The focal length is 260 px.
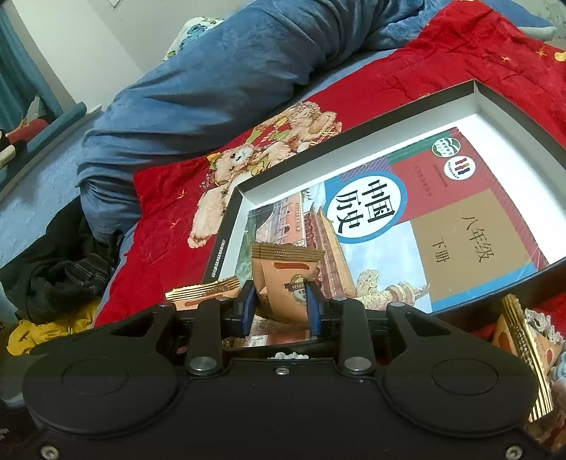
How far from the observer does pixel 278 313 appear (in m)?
0.127

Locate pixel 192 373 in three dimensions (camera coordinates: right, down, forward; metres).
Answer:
(-0.021, 0.036, 0.052)

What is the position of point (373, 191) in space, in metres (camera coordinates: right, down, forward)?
(0.085, -0.028, 0.234)

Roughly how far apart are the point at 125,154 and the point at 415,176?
0.662 meters

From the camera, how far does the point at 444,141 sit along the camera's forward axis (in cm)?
21.3

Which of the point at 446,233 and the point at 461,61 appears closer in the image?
the point at 446,233

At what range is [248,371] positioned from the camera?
0.184 ft

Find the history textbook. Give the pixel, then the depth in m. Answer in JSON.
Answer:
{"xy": [442, 212], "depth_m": 0.175}

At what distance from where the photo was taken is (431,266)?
0.155 m

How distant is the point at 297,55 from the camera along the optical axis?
0.546 meters

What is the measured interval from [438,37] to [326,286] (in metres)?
0.554

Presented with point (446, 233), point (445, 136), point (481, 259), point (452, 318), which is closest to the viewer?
point (452, 318)

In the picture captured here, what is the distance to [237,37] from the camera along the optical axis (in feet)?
1.613

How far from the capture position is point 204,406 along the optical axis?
0.137 ft

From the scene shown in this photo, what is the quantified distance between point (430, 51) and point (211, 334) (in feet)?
1.926

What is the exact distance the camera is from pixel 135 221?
690 mm

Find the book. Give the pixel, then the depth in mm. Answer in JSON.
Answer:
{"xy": [460, 230], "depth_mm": 156}

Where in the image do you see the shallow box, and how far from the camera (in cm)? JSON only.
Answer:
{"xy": [357, 130], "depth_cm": 26.6}

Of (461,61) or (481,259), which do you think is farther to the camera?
(461,61)

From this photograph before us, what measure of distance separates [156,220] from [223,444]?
0.567 m

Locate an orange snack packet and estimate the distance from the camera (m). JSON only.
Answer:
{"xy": [283, 279], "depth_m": 0.133}
